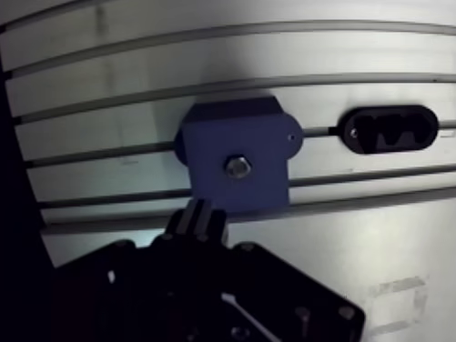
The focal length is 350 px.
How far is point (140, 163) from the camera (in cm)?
32.5
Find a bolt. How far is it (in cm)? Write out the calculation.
Pixel: (238, 167)
Endpoints: (225, 167), (251, 167)
Apparent span = 251 - 225 = 26 px
Actual span ≈ 1.9 cm
Distance from the camera = focal length * actual span / apparent span = 350 * 1.9 / 26 = 25.6 cm
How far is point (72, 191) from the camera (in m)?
0.331
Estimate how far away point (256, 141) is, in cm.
25.2
